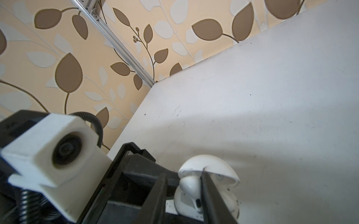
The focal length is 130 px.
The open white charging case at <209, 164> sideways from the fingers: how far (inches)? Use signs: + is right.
+0.8
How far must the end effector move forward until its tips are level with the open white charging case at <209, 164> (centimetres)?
0.7
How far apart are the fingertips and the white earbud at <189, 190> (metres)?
0.009
